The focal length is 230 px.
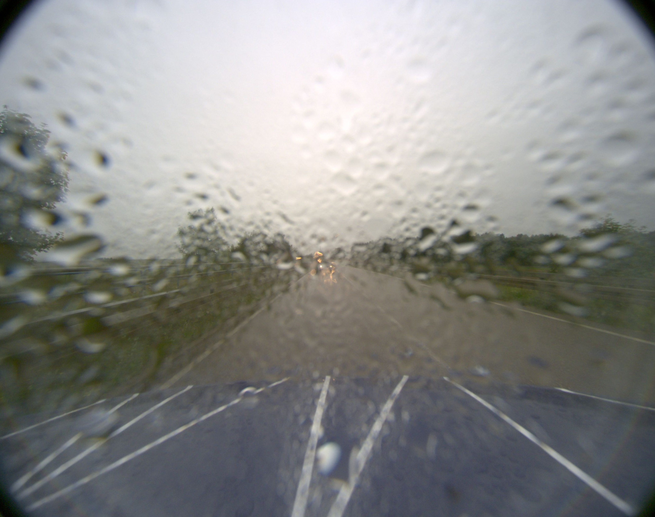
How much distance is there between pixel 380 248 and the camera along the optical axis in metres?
53.9

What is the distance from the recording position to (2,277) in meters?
7.07

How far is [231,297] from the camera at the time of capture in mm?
7508

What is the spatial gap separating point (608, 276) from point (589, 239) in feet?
5.50

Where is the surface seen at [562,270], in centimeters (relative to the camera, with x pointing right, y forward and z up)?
(1053, 1037, -43)

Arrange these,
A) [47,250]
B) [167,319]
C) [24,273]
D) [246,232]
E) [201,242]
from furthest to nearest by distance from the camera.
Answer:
[246,232] > [201,242] > [47,250] > [24,273] > [167,319]

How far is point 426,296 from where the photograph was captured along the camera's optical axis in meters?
9.32

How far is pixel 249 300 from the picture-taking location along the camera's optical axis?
8.83m

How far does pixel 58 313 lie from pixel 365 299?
9.10 metres

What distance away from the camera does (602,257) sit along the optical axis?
9713mm

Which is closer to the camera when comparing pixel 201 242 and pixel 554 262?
pixel 554 262

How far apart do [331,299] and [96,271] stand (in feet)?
47.6

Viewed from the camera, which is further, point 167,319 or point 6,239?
point 6,239

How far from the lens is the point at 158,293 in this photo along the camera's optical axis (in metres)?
9.28

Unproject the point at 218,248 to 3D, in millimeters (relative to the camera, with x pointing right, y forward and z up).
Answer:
(-9154, 19076, 1026)

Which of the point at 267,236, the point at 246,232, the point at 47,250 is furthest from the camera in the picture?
the point at 267,236

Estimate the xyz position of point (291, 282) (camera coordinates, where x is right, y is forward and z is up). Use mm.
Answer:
(-2622, 16199, -1537)

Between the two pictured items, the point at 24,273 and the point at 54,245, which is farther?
the point at 54,245

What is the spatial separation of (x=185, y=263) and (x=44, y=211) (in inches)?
326

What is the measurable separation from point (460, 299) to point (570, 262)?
7.39 m

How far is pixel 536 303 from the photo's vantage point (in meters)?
6.66

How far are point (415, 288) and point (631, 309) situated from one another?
7.37 m

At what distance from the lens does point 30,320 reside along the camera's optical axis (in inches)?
210
